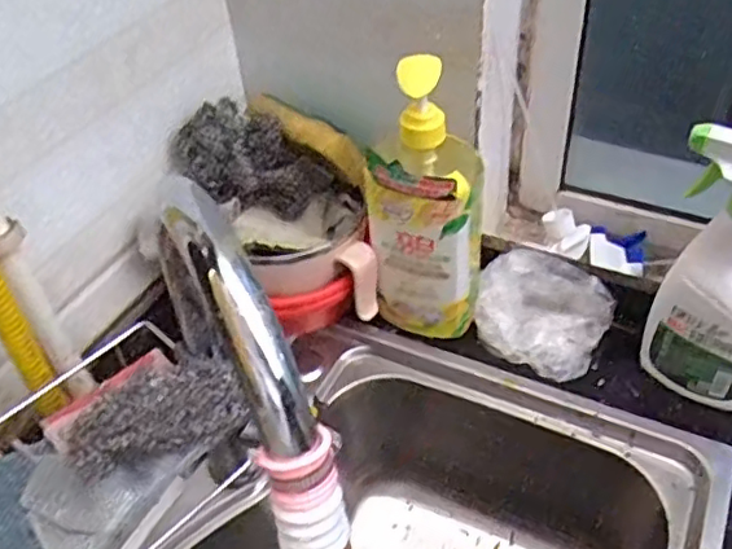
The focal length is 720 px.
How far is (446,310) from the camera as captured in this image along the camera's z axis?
0.66 metres

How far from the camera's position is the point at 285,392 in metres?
0.29

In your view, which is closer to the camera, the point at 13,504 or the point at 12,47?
the point at 13,504

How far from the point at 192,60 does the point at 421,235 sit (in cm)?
26.5

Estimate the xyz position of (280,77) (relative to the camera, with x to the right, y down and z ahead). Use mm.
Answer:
(-80, -186, 688)

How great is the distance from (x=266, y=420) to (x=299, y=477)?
0.03 meters

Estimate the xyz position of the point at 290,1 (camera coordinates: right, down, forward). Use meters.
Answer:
(-0.064, -0.235, 0.628)

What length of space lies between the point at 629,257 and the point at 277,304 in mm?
364

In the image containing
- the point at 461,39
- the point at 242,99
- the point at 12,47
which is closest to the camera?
the point at 12,47

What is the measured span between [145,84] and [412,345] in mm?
328

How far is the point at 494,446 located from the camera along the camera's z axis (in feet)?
2.22

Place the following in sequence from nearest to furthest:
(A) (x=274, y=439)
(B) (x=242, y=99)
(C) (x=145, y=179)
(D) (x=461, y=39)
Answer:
(A) (x=274, y=439) < (D) (x=461, y=39) < (C) (x=145, y=179) < (B) (x=242, y=99)

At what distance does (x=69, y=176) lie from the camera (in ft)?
1.89

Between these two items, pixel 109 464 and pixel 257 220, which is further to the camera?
pixel 257 220

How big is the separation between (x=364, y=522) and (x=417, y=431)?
12.5cm

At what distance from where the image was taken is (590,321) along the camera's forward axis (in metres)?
0.67

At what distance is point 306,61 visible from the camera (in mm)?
664

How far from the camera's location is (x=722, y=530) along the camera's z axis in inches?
20.94

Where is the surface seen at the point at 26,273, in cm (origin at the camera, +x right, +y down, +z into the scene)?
(-24.1, 0.0, 53.1)

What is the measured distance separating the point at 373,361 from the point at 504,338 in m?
0.12

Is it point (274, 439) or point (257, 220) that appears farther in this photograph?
point (257, 220)

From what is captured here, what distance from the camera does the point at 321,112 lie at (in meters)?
0.70

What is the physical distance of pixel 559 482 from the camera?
657mm
